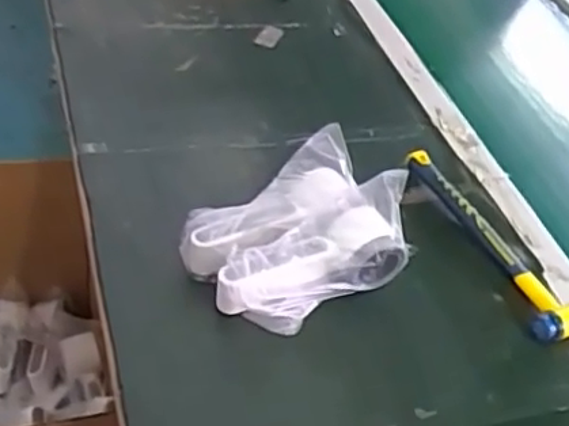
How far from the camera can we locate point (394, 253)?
66.3 cm

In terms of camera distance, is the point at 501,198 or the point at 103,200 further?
the point at 501,198

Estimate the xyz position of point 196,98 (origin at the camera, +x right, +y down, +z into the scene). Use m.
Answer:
(-0.099, -0.129, 0.861)

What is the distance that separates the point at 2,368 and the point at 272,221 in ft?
1.63

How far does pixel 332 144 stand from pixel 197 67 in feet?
0.91

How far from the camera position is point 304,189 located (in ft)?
2.24

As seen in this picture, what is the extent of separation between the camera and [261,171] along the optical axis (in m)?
0.77

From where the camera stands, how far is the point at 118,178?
74.2 centimetres

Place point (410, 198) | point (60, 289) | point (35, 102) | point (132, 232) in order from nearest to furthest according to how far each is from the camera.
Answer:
point (132, 232) < point (410, 198) < point (60, 289) < point (35, 102)

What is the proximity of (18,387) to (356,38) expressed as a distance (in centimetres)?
63.7

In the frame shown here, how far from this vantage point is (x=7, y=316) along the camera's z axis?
1.06 meters

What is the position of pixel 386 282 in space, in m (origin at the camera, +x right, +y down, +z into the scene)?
(0.091, 0.063, 0.690)

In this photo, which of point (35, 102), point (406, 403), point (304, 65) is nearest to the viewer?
point (406, 403)

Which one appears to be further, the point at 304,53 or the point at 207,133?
the point at 304,53

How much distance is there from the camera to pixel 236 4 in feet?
3.31

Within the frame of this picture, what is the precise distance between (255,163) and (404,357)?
256 millimetres

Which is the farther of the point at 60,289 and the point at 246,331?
the point at 60,289

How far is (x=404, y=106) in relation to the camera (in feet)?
2.95

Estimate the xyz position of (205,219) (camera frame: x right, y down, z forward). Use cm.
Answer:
(-6.7, 0.5, 65.5)

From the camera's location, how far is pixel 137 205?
0.71m

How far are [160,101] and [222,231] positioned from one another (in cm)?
25.9

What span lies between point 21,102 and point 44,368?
1.18 meters

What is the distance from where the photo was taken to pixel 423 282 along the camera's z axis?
70.6cm
